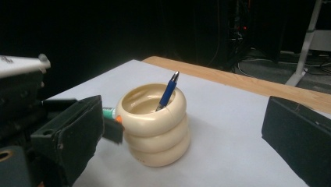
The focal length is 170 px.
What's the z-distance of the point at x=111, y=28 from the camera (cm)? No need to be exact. It's 114 centimetres away.
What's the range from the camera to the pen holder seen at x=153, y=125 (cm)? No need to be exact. The depth is 21 centimetres.
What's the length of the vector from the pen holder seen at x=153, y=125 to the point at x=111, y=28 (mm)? roughly 1102 millimetres
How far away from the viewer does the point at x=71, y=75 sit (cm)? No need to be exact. Estimated at 98 centimetres.
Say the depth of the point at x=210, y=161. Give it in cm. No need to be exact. Its depth is about 25 centimetres.
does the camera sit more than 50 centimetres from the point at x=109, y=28 Yep.
